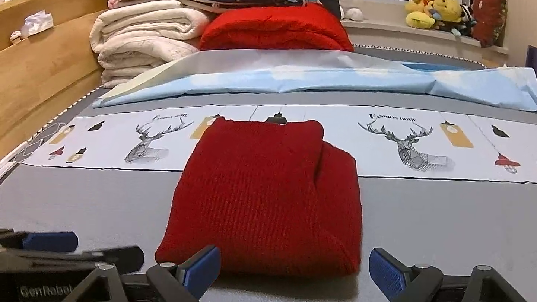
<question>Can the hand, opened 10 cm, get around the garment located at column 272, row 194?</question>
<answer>No.</answer>
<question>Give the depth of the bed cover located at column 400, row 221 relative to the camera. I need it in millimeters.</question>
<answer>Somewhere near 412 mm.</answer>
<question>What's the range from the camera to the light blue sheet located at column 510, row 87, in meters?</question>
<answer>I'd say 0.800 m.</answer>
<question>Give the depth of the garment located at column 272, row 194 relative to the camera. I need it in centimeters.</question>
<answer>About 33.8 cm from the camera.</answer>
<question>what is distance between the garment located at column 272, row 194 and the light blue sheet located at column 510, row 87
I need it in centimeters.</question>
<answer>They're about 106.4 cm apart.</answer>
